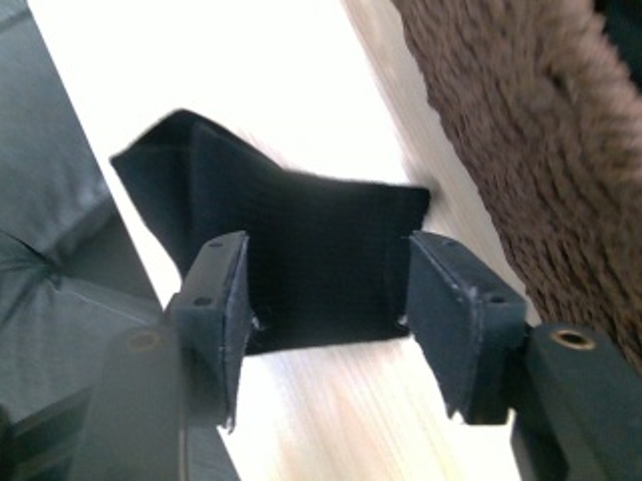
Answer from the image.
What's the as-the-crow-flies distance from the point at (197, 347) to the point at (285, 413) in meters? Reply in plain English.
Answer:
My estimate is 0.176 m.
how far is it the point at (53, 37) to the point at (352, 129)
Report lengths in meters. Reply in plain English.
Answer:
approx 0.184 m
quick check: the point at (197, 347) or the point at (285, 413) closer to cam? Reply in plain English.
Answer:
The point at (197, 347) is closer to the camera.
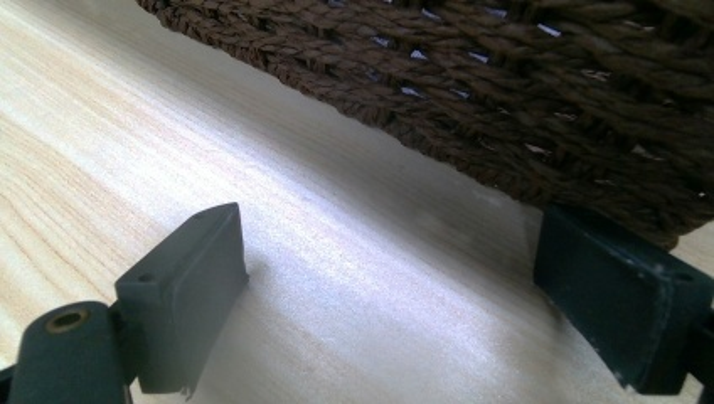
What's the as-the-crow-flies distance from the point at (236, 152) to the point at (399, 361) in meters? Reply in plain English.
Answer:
My estimate is 0.085 m.
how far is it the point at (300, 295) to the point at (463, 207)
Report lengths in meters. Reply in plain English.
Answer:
approx 0.057 m
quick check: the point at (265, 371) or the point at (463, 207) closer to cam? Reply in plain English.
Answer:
The point at (265, 371) is closer to the camera.
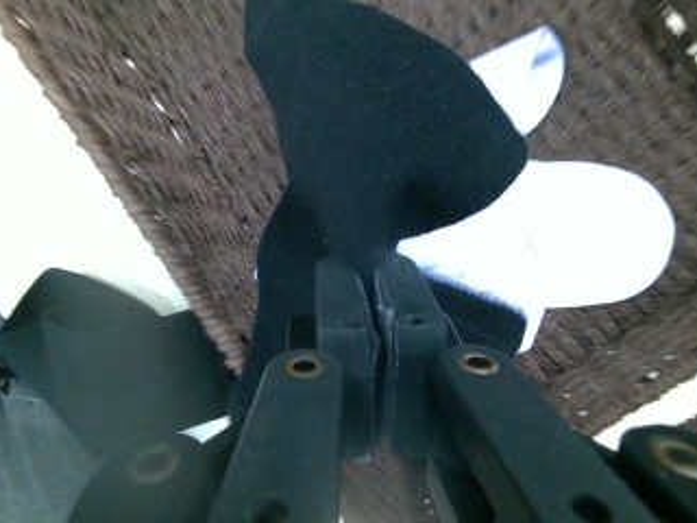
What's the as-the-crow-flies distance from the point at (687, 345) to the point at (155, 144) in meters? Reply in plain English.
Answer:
My estimate is 0.271 m.
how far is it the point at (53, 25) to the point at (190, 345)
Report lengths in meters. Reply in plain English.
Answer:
approx 0.181 m
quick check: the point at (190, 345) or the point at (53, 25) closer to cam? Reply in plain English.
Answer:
The point at (53, 25) is closer to the camera.
